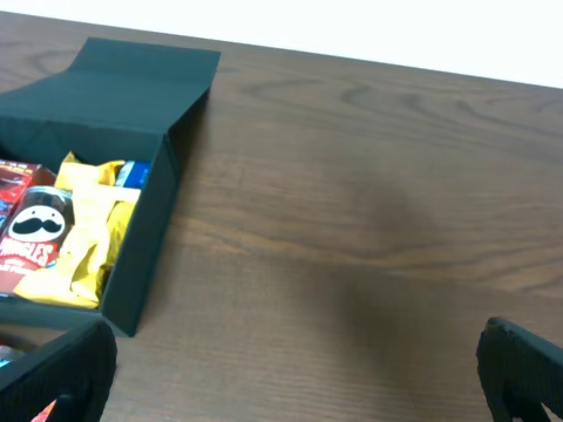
Prompt: i need the depth for the container near (148,264)
Response: roughly 37.4 cm

Prompt: camera to point (31,33) distance pls
Response: roughly 57.4 cm

Prompt: closer to camera: point (541,108) or point (485,378)?
Response: point (485,378)

Prompt: Along the viewing direction, how far away is point (476,301)?
Response: roughly 38.3 cm

Prompt: Could you check which is nearer to the camera, point (560,189) or point (404,274)?
Response: point (404,274)

Prompt: Checking: how far is point (405,195) from my camera right now?
Response: roughly 45.1 cm

Prompt: Determine the distance from the container near (148,264) to point (541,108).
Response: roughly 57.9 cm

Prompt: How far are point (485,378) and point (405,195) from each other?
Response: roughly 37.9 cm

